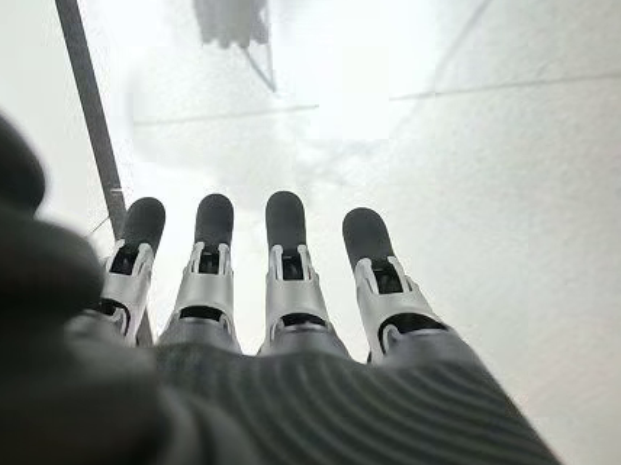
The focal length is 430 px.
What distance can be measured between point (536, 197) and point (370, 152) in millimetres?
207

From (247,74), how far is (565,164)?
1.288 ft

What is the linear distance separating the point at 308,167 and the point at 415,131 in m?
0.135

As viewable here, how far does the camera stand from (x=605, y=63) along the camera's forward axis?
20.98 inches

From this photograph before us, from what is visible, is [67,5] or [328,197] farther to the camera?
[328,197]

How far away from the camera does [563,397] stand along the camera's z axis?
2.399 ft

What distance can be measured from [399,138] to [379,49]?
11.0 cm

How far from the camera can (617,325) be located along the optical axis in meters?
0.683

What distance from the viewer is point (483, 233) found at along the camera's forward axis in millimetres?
624

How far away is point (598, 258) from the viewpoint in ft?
2.103

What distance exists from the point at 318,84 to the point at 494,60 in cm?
19.2

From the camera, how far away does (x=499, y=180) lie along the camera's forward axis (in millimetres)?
595

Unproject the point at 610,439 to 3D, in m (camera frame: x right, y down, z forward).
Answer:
(0.436, 0.308, 0.763)

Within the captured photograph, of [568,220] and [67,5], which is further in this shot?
[568,220]

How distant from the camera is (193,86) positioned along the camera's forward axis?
20.83 inches

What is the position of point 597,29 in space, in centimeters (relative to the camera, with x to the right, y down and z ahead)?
(29.6, -21.6, 51.9)

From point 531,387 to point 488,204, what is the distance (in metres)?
0.301

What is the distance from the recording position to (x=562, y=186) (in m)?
0.599

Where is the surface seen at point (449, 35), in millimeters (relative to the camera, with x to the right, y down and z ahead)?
(151, -222, 521)

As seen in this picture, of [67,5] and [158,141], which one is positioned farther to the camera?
[158,141]

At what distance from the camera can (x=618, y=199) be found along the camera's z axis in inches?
23.81
